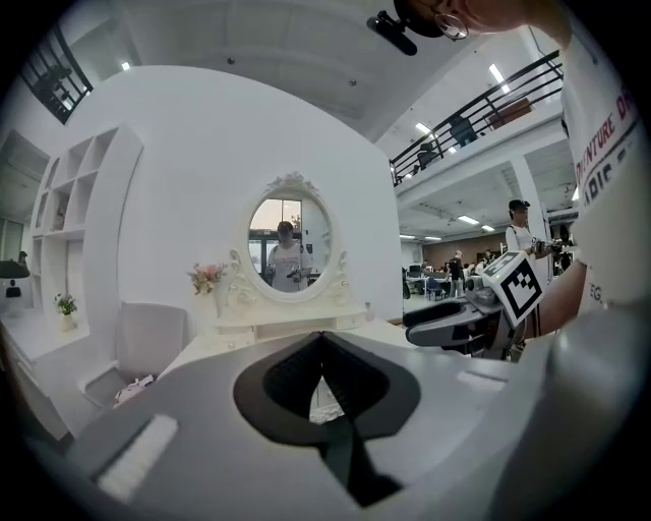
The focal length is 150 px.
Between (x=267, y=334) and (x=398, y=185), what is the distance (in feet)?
13.29

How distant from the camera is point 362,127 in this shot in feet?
10.99

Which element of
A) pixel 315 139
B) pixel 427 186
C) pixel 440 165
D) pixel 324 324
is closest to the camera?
pixel 324 324

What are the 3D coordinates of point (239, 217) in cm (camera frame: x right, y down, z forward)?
(-42.5, -21.6, 71.5)

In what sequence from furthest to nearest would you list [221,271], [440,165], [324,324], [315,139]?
[440,165] → [315,139] → [324,324] → [221,271]

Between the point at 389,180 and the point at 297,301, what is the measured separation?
115.9cm

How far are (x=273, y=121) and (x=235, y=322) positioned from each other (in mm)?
1207

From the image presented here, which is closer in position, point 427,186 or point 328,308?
point 328,308

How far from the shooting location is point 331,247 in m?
0.87

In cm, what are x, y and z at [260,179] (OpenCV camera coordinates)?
(-34.0, -43.9, 75.6)

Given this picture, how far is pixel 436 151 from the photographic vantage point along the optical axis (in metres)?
2.50

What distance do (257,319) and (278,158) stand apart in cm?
88.0

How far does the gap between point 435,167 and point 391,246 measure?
8.571ft

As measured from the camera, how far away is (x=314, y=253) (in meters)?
0.87

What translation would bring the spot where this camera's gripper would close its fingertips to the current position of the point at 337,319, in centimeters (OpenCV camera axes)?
(6.2, 24.0, 61.7)

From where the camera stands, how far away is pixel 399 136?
3655 mm

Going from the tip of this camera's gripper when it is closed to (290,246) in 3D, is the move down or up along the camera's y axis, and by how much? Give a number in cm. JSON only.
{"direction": "up", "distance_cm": 12.3}

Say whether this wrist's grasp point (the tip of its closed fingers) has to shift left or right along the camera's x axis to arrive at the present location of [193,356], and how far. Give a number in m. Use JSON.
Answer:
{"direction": "left", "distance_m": 0.471}

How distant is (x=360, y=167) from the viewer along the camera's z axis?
101.2 centimetres

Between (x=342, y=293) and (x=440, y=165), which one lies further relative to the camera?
(x=440, y=165)

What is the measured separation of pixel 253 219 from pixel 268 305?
1.453 feet

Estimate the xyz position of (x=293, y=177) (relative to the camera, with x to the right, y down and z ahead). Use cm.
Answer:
(-15.9, -44.3, 76.6)

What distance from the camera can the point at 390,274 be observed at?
3.397ft

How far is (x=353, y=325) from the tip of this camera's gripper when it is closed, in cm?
71.1

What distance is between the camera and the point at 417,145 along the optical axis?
2.60 metres

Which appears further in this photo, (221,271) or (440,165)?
(440,165)

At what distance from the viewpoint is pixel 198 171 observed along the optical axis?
2.089 ft
